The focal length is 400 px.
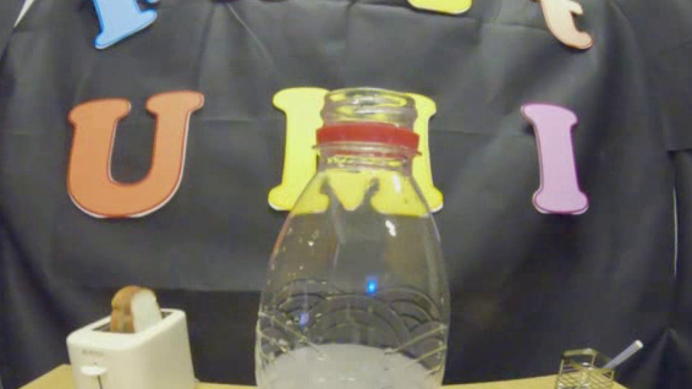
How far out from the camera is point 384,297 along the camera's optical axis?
0.327 feet

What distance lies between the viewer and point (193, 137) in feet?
2.578

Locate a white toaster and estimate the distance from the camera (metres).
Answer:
(133, 373), 0.404 metres

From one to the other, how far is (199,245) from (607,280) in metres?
0.959

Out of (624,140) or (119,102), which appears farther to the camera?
(624,140)

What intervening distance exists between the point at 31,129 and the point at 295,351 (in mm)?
998

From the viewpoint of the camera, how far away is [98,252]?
700mm

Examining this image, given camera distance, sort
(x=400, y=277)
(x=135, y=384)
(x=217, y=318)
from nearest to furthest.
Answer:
1. (x=400, y=277)
2. (x=135, y=384)
3. (x=217, y=318)

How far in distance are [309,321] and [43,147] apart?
94.5cm

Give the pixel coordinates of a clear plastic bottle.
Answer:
[351,349]

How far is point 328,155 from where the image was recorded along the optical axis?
0.383 ft

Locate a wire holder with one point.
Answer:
(583,383)

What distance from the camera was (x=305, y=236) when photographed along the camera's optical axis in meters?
0.109

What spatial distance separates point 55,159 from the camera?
73.0 cm

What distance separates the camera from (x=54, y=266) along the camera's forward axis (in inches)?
26.78

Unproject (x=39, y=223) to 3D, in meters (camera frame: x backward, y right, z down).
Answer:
(-0.692, -0.666, 0.028)

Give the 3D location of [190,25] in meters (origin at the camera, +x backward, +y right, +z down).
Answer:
(-0.856, -0.367, -0.502)

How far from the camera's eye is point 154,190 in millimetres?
748

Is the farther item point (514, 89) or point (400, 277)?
point (514, 89)

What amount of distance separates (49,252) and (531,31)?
1.351m
